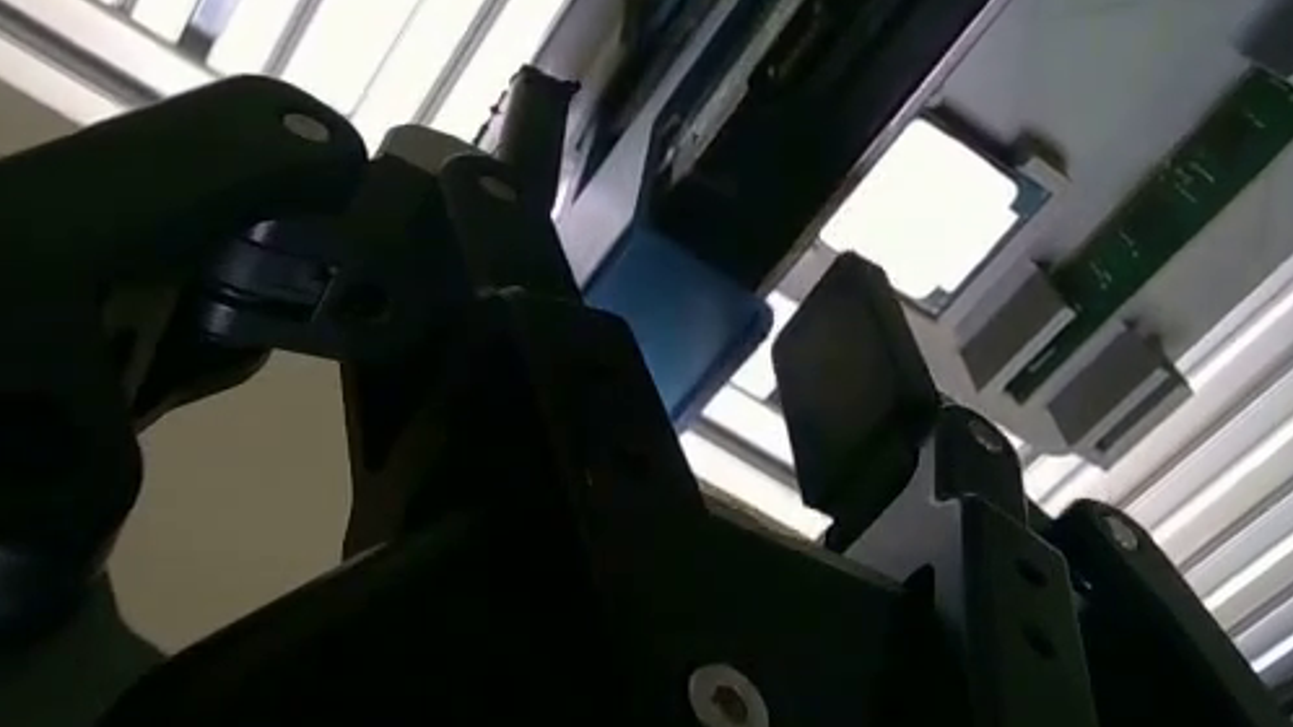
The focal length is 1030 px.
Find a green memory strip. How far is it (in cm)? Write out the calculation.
Location: (1263, 115)
Endpoints: (1174, 154), (1227, 207)
Span in the image = sqrt((1227 - 1174)**2 + (207 - 154)**2) = 75 px
Real span ~ 1.9 cm
Depth = focal length * real span / span in the image = 1030 * 1.9 / 75 = 26.1 cm
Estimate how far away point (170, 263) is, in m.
0.085
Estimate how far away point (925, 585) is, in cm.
9.5
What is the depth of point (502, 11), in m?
0.275
